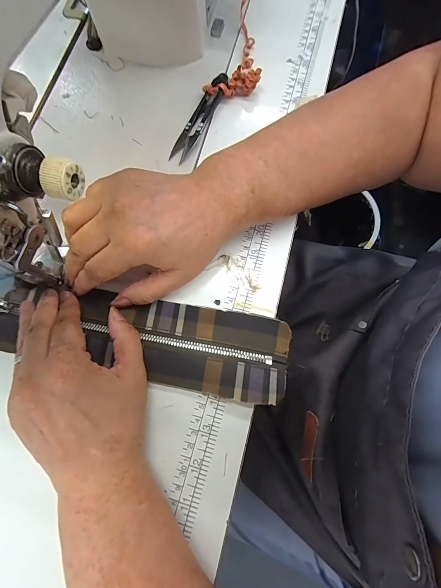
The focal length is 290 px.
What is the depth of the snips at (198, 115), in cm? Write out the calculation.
Endpoints: (222, 73), (170, 160)
Real size: about 10.2 cm
Apparent size = sqrt((222 - 170)^2 + (160 - 73)^2) = 101 px
Distance = focal length * real size / apparent size = 290 * 10.2 / 101 = 29.3 cm
